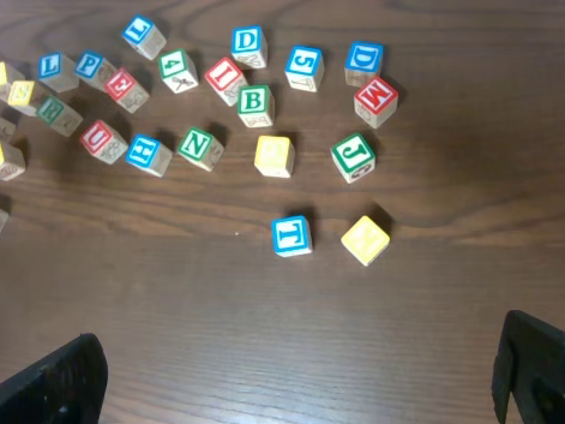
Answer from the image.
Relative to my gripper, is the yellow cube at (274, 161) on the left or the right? left
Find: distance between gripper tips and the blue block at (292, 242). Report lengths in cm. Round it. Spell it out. twenty-five centimetres
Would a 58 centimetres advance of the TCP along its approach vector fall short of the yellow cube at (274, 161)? no
